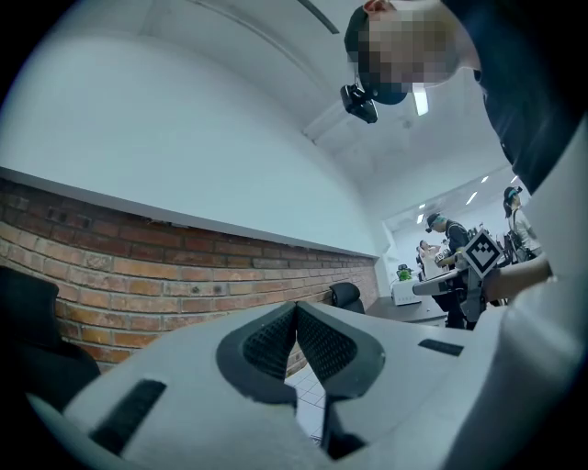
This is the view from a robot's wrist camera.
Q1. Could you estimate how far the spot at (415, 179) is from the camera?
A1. 77.1 in

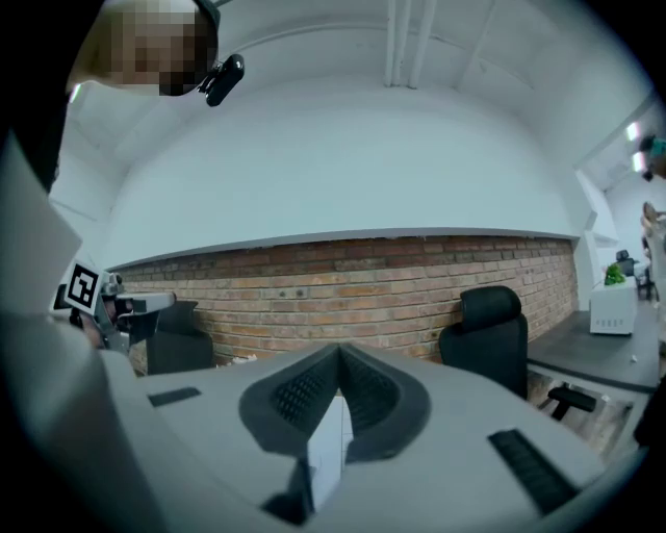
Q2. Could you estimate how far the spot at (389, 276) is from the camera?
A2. 27.4 in

